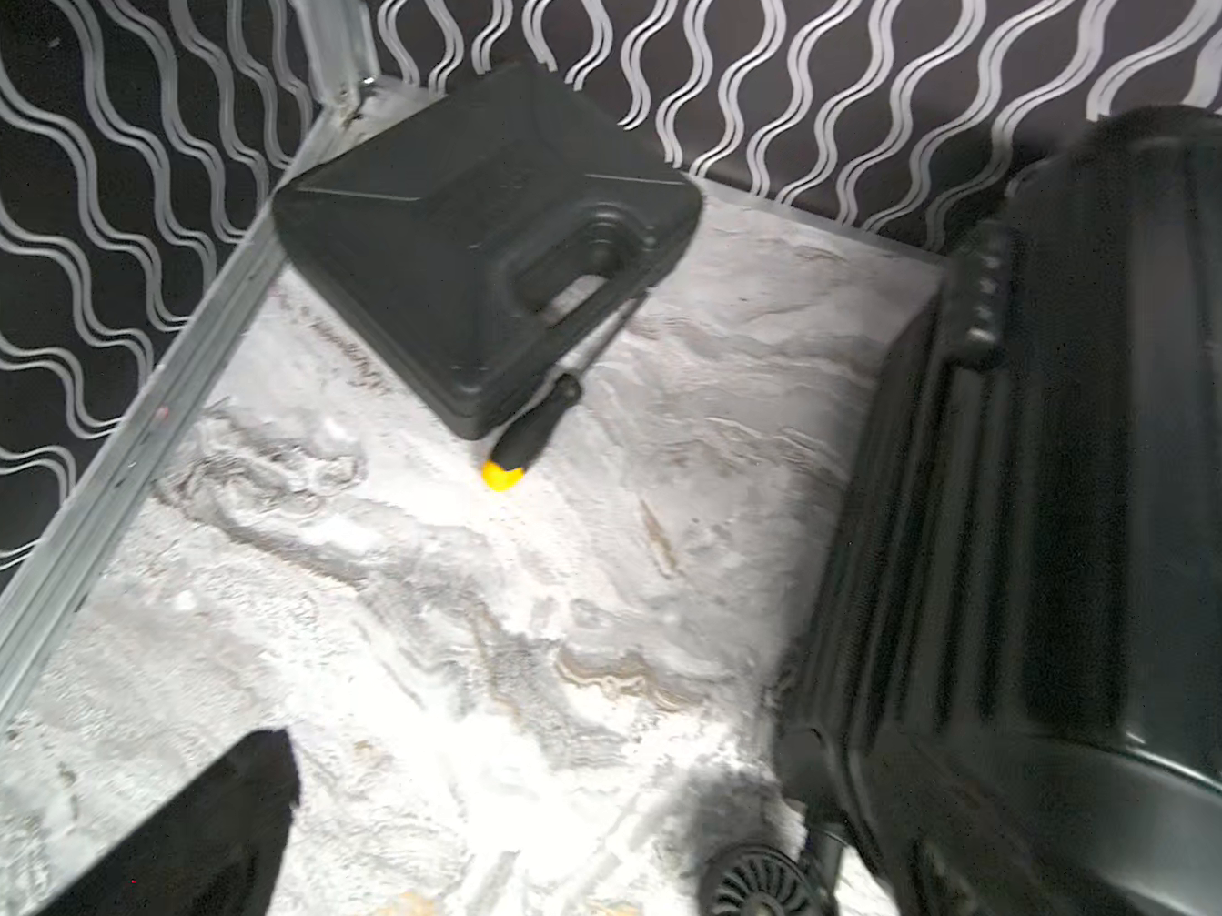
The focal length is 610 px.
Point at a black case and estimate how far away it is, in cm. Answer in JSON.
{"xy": [507, 196], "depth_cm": 39.7}
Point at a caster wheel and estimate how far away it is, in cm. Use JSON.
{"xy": [756, 897], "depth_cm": 28.5}
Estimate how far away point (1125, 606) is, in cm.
17.3
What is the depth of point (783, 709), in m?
0.350
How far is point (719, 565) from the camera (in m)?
0.382
